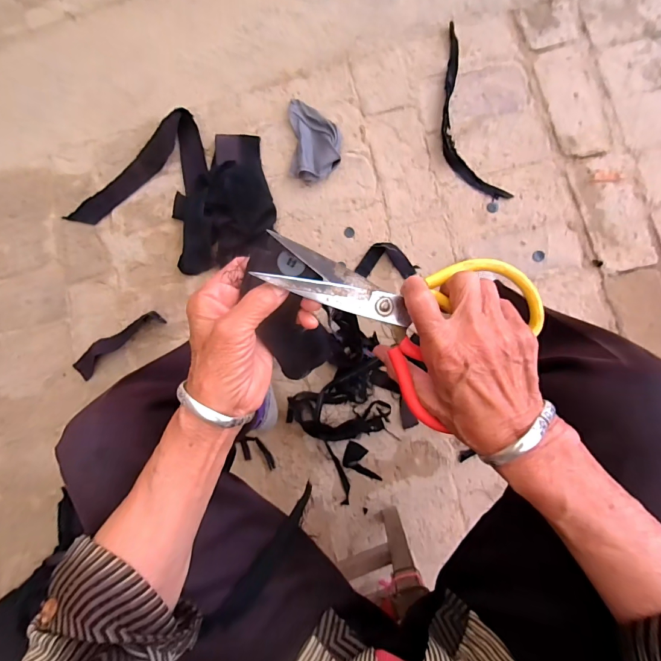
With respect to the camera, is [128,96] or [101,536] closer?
[101,536]

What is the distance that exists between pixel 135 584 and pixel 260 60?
3.184ft

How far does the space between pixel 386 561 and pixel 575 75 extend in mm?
985

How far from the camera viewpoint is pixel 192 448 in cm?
26.2

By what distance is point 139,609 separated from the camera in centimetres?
25.3

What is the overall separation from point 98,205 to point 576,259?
1024mm

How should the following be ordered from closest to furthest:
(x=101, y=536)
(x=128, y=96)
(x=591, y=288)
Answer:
(x=101, y=536) < (x=591, y=288) < (x=128, y=96)

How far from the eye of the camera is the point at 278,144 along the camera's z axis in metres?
0.785

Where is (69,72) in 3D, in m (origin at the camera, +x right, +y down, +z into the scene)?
(-0.627, -0.620, 0.823)

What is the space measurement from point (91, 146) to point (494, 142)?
89.9cm

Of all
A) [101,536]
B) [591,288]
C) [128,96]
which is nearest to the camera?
[101,536]

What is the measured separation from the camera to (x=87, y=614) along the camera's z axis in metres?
0.235

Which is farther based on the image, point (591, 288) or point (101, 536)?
point (591, 288)

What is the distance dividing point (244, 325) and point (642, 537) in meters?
0.287

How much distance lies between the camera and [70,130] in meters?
0.825

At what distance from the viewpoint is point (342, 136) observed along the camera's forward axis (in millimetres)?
777

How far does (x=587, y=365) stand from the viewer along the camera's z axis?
305 mm

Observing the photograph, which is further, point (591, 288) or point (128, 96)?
point (128, 96)

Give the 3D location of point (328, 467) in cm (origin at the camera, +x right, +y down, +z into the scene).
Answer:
(-0.6, 27.4, 74.6)

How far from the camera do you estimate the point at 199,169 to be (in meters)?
0.788

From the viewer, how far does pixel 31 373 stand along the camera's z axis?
788mm

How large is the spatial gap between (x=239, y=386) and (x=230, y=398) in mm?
11

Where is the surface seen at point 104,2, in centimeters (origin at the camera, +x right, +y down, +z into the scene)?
(-55.2, -80.0, 83.5)
